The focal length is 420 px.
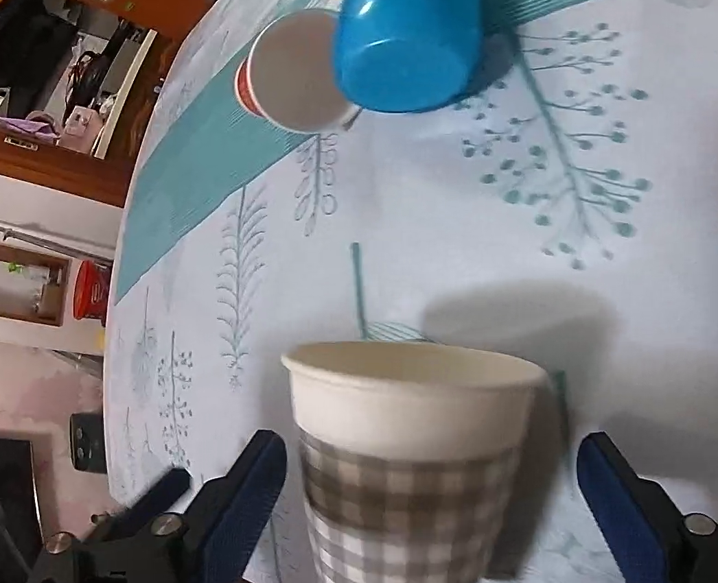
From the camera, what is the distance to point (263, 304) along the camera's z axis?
256 mm

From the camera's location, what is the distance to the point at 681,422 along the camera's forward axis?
0.09 metres

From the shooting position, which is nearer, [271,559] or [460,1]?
[460,1]

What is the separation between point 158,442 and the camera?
35.6 centimetres

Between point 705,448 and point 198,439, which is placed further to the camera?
point 198,439

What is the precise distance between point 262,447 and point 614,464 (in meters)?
0.09

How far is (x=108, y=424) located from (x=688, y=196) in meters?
0.67

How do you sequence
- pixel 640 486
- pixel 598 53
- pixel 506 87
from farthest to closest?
1. pixel 506 87
2. pixel 598 53
3. pixel 640 486

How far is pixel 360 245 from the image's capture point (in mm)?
205

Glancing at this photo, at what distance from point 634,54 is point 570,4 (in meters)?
0.05

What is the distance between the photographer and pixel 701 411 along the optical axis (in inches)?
3.58

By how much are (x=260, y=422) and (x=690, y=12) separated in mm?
309

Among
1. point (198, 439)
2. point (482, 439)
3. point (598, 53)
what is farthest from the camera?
point (198, 439)

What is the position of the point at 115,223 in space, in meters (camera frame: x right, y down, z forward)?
(-0.967, -0.280, 1.448)

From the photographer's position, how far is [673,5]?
0.371 ft

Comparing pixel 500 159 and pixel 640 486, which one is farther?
pixel 500 159

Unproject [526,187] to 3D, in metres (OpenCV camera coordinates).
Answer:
(0.063, -0.041, 0.149)

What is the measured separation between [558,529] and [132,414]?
463mm

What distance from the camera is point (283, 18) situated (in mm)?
188

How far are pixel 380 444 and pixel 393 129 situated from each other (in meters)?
0.17

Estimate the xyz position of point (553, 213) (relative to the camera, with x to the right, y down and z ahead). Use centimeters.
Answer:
(6.9, -3.0, 13.9)

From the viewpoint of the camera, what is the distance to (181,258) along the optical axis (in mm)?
378

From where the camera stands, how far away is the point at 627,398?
10.9 cm
